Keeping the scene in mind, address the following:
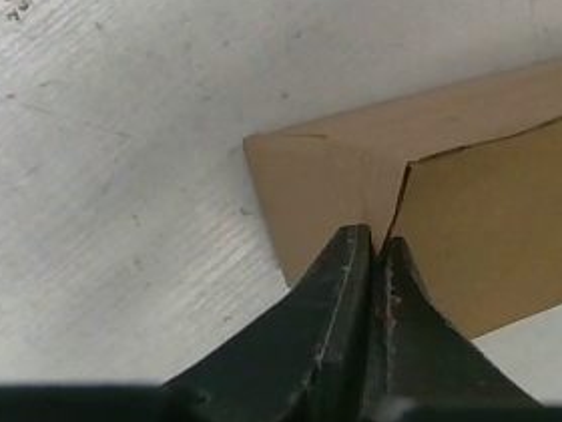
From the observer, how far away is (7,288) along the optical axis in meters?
0.252

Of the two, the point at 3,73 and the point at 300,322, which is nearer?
the point at 300,322

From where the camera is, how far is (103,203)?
25.2 cm

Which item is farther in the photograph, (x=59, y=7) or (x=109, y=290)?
(x=109, y=290)

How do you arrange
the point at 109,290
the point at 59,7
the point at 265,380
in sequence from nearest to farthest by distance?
the point at 265,380, the point at 59,7, the point at 109,290

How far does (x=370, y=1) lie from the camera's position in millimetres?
256

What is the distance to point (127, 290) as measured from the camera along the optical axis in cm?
26.0

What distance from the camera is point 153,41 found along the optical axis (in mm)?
245

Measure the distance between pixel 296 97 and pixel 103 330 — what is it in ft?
0.312

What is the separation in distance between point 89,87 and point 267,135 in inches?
2.15

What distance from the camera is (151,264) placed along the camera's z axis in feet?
0.851

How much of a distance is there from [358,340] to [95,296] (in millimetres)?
178

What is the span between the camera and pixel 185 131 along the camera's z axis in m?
0.253

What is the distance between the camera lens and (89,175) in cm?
25.0

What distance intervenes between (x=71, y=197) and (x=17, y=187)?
1.5 centimetres

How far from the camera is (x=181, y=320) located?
265mm

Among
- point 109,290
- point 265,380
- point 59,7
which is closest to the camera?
point 265,380

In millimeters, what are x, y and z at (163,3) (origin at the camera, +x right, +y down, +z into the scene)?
(-35, -63, 243)

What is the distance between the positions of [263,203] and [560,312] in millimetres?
130

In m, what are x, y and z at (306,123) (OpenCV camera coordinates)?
(0.009, -0.028, 0.254)

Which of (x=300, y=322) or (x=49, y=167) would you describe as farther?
(x=49, y=167)

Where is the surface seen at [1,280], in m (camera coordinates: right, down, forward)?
(-0.082, 0.020, 0.251)

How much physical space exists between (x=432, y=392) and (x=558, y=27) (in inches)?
9.06
